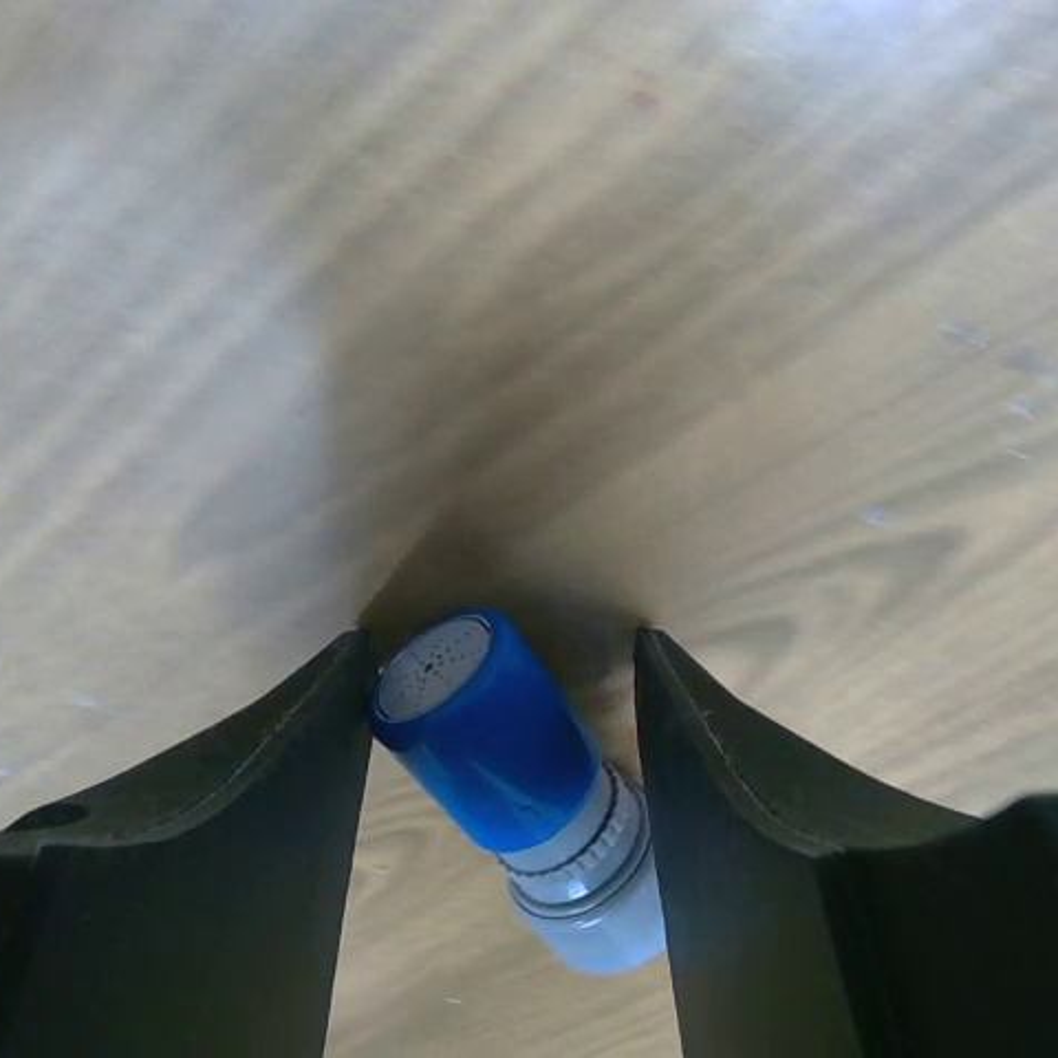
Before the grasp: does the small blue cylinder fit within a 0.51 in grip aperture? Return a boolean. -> False
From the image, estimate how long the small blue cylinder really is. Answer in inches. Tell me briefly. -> Best guess, 1.5 in.
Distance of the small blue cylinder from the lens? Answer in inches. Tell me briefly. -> About 5.1 in.
